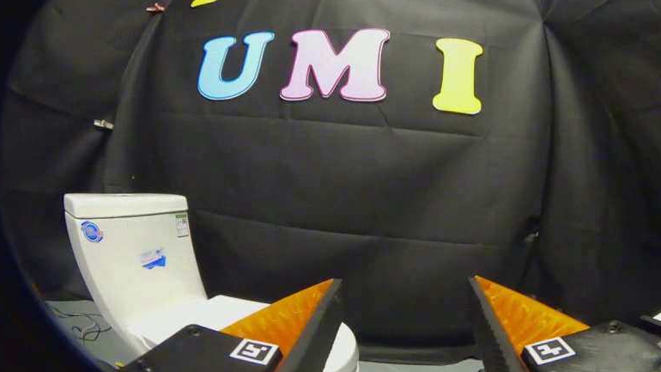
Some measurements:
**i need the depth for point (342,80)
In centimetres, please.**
83.6cm.

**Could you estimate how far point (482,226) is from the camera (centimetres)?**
71.4cm.

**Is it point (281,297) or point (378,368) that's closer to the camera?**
Point (378,368).

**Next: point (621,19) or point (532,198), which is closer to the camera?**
Point (621,19).

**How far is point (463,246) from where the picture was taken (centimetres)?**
72.8cm.

